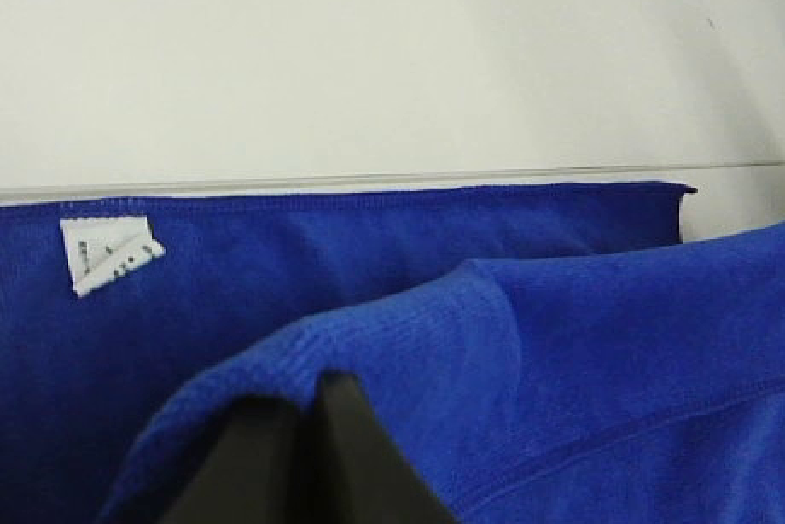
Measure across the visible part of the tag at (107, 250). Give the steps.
Physical size ≈ 2.6 cm
Endpoints: (66, 259), (158, 241)
Size in the image = √((158 - 66)² + (259 - 241)²) = 94 px
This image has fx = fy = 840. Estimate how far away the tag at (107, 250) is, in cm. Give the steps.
Distance = focal length × physical size / size in the image = 840 × 2.6 / 94 = 23.2 cm
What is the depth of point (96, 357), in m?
0.21
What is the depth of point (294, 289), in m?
0.25
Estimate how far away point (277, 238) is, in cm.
25.7
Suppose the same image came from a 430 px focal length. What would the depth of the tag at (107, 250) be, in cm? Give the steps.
Distance = focal length × physical size / size in the image = 430 × 2.6 / 94 = 11.9 cm
